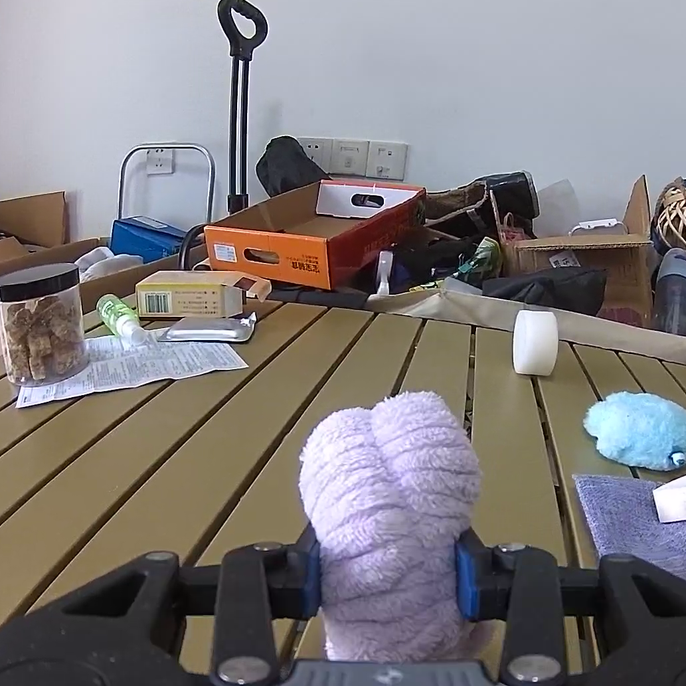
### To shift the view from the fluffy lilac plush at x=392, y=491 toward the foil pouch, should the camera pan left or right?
left

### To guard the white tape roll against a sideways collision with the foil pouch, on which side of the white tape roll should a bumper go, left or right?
left

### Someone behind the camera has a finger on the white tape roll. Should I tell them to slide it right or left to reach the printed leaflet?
left

